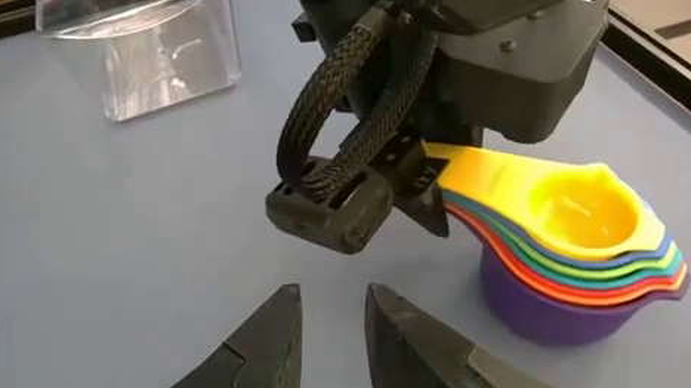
Sanity check: how long is the yellow cup at (577, 209) really? (in metres) No need to be exact.
0.09
How long would a straight line from the yellow cup at (577, 209) to the purple cup at (552, 322) be? (in metres) No need to be exact.
0.06
